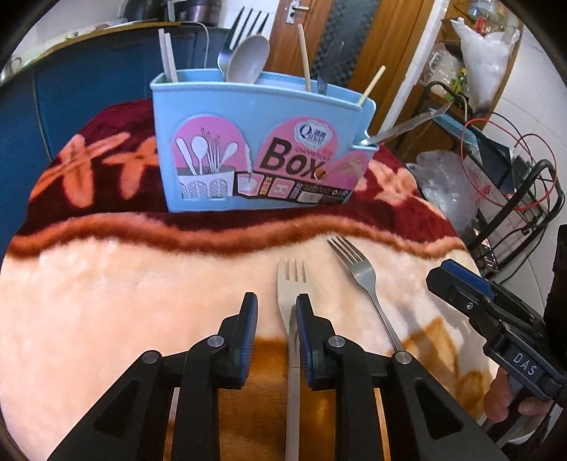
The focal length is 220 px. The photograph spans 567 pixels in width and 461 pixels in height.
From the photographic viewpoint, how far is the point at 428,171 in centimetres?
41.6

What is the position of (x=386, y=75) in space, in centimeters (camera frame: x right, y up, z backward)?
(65.8, 102.9, -92.9)

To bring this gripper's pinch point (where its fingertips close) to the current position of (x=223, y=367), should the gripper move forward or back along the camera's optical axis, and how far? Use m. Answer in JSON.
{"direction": "back", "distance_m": 0.063}

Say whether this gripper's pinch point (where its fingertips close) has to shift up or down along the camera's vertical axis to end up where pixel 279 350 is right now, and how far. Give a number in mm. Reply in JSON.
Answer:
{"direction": "down", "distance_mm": 30}

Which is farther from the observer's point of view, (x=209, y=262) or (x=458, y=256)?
(x=458, y=256)

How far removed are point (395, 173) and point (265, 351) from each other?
0.32 m

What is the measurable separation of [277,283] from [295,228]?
2.22 inches

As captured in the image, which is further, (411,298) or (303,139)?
(411,298)

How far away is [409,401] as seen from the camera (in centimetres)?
4.3

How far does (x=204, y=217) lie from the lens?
0.552 feet

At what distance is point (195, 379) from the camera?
5.6 centimetres

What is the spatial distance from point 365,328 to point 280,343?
6.3 cm

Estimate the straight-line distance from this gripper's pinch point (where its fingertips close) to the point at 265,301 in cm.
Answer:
1.1

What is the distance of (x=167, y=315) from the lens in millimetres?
116

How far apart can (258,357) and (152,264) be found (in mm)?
92

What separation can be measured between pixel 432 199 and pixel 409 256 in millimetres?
289

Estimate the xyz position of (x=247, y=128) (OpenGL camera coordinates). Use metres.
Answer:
(-0.020, 0.073, -0.126)

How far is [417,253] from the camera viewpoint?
0.20m

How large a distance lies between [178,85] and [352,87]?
1399mm

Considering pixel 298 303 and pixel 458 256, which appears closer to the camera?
pixel 298 303

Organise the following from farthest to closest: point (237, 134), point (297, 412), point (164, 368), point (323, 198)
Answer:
point (323, 198)
point (237, 134)
point (297, 412)
point (164, 368)

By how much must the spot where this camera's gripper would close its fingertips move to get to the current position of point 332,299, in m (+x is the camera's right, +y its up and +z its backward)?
(0.038, -0.005, -0.018)

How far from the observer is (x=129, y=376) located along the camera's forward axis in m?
0.05

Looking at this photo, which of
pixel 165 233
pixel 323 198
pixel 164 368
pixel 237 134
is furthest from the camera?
pixel 323 198

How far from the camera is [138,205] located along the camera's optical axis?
165mm

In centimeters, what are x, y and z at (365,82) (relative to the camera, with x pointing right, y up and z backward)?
(53.4, 98.9, -100.6)

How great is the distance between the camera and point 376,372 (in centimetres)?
6.4
